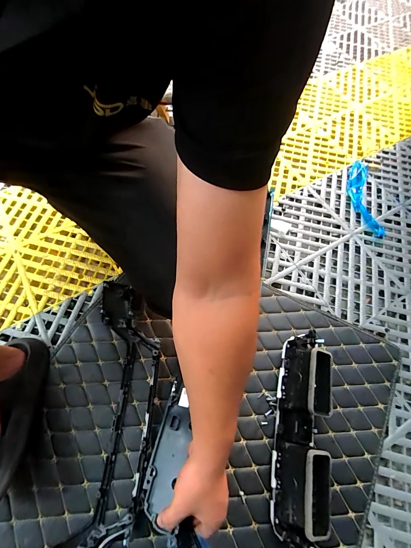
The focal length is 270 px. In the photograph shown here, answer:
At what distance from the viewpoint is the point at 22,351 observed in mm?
548

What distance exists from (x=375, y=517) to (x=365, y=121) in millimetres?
1145

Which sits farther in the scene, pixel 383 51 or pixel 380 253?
pixel 383 51

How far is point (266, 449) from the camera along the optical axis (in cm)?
52.0

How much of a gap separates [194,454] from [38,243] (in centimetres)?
63.1

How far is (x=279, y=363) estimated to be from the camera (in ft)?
1.932

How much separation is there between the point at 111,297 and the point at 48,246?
0.263 metres

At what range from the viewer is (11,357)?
526 millimetres

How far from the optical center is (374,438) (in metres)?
0.538

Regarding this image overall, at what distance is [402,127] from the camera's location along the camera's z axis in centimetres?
98.1

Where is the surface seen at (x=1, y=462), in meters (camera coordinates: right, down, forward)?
(-0.318, 0.295, 0.427)

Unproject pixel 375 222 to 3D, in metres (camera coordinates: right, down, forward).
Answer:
(0.487, -0.146, 0.781)

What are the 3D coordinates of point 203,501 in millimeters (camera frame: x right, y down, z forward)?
(-2, 289, 348)

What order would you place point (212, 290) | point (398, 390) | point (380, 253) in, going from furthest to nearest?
point (380, 253), point (398, 390), point (212, 290)

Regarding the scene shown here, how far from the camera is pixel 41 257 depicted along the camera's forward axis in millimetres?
690

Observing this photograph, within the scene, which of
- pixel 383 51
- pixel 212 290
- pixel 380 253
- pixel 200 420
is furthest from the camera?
pixel 383 51

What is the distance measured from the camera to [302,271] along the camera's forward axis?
699mm

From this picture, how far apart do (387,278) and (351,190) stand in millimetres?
290

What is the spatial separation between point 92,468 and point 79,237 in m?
0.517

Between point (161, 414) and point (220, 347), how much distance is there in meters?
0.330

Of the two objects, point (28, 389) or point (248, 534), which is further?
point (28, 389)

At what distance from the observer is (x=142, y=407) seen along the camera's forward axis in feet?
1.786
